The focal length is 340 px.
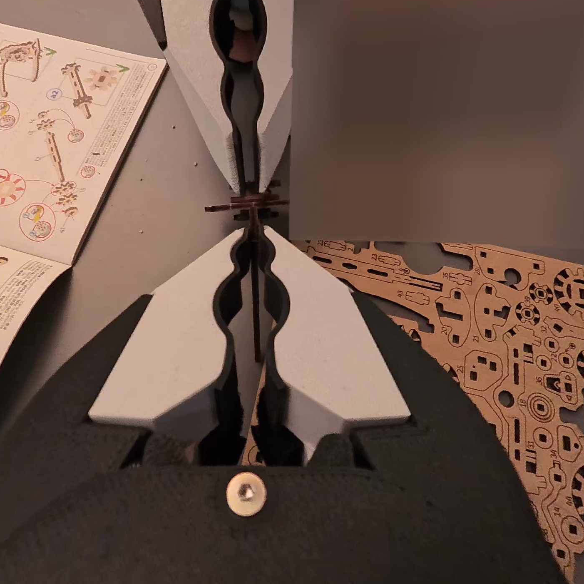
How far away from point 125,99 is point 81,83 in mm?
34

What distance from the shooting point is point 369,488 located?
55mm

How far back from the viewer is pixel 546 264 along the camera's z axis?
8.03 inches

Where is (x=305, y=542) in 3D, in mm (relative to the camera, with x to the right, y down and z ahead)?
(1, 33, 49)

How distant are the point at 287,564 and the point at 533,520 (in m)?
0.038

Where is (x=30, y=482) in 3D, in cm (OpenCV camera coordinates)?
(-4.4, 3.1, 5.4)

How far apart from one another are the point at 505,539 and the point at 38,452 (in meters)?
0.076

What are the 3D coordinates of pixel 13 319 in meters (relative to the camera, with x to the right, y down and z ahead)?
(-0.132, 0.012, 0.145)

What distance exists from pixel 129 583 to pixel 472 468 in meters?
0.054

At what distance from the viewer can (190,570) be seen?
45mm

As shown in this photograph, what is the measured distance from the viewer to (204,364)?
0.075 m

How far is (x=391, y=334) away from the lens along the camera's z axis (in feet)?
0.286

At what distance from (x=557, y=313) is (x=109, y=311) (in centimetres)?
23.7

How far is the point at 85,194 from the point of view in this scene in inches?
6.99

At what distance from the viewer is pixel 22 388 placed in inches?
6.07

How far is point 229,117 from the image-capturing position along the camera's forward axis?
126 mm

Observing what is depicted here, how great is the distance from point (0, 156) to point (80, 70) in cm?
7.8

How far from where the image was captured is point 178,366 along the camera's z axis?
7.4cm
